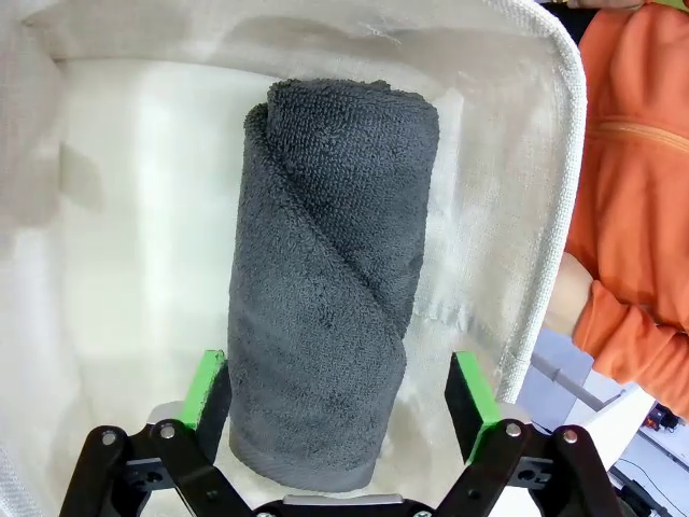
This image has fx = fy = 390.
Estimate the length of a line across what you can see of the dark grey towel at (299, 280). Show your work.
Physical size ≈ 8.1 cm
Edges: (233, 273), (414, 293)
Apparent size = √((414 − 233)² + (293 − 273)²) = 182 px
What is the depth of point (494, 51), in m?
0.131
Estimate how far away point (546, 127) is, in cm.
13.7
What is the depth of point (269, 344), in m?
0.165
